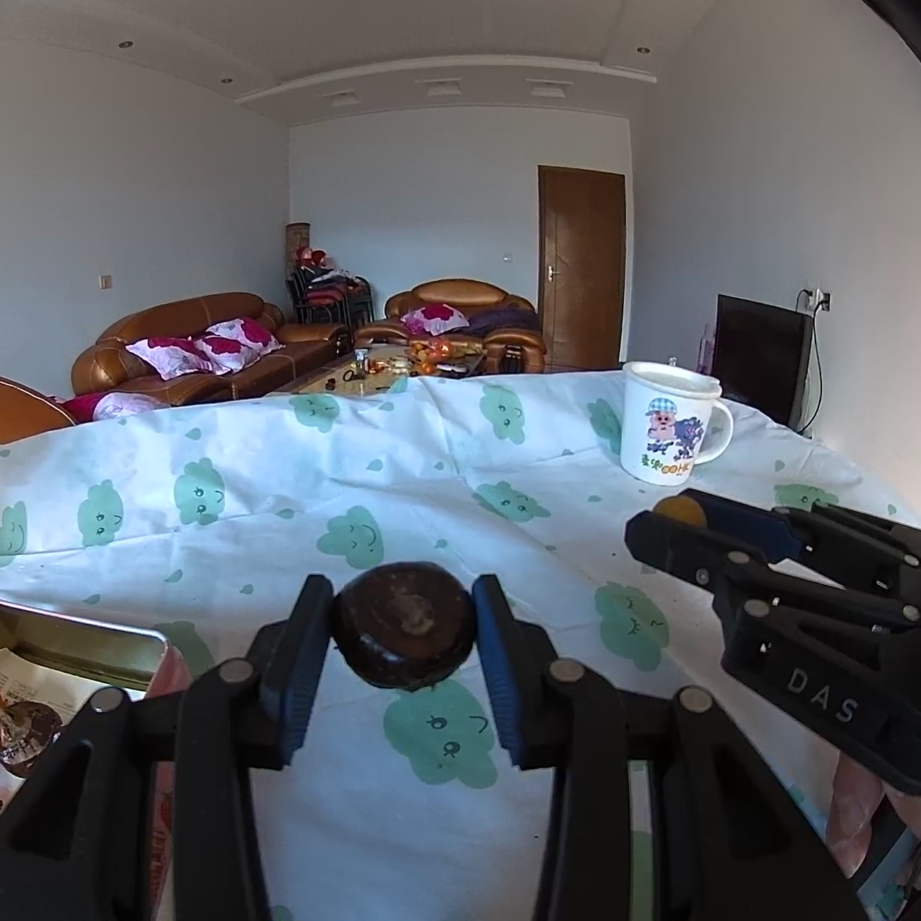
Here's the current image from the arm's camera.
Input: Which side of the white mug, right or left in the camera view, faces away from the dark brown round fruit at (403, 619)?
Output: Right
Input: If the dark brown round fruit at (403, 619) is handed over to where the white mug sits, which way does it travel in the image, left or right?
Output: Right
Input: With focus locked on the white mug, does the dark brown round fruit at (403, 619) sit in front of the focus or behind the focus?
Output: In front of the focus
